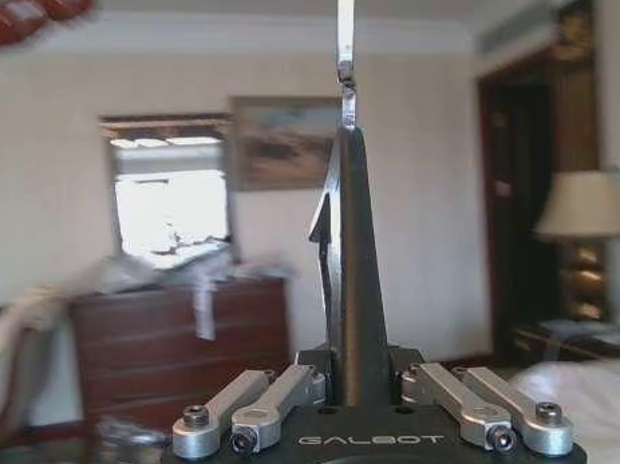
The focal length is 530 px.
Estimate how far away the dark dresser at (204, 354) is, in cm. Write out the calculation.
Real size: about 111.9 cm
Edge pixels: (79, 367), (288, 346)
Apparent size = sqrt((288 - 79)^2 + (367 - 346)^2) = 210 px
Depth = focal length * real size / apparent size = 530 * 111.9 / 210 = 282.4 cm
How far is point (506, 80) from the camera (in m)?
3.61
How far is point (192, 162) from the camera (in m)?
3.31
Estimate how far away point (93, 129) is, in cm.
319.3
